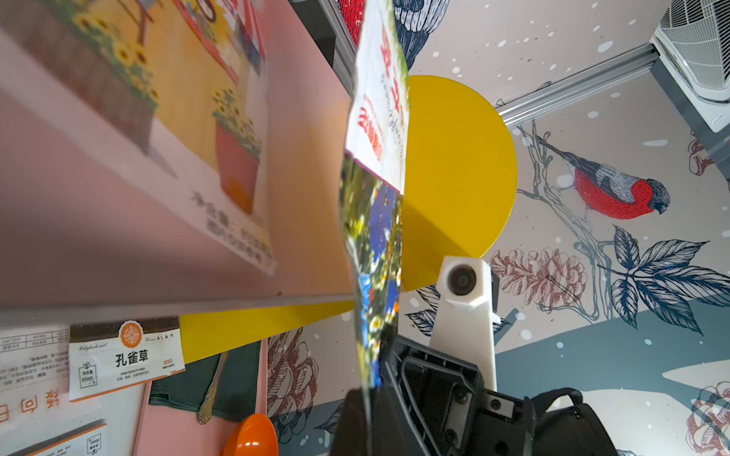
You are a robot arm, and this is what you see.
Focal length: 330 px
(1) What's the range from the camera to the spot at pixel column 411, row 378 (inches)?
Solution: Approximately 8 inches.
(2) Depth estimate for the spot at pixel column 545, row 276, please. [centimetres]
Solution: Approximately 63 centimetres.
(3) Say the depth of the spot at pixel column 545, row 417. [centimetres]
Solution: Approximately 24 centimetres.
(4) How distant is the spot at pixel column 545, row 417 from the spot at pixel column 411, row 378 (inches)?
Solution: Approximately 5 inches.
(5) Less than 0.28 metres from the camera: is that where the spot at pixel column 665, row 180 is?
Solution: No.
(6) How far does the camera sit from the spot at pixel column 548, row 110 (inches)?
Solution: Approximately 27 inches.
